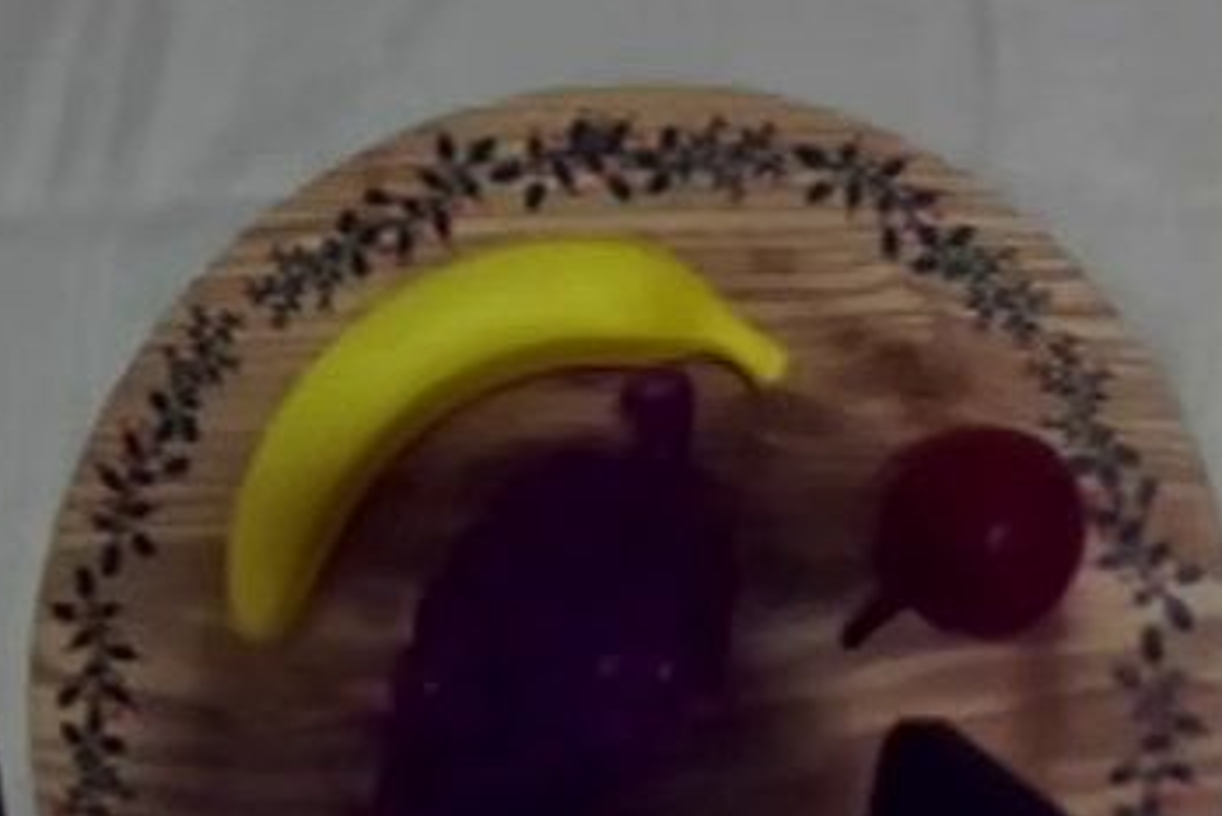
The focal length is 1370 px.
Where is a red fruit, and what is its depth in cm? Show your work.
Pixel: (978, 520)
Edges: (964, 429), (964, 632)
Apparent size = 632 - 429 = 203 px
Real size: about 4.5 cm
Depth = focal length * real size / apparent size = 1370 * 4.5 / 203 = 30.4 cm
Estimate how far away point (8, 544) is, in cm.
37.1
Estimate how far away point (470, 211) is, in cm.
35.3
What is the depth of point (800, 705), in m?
0.32
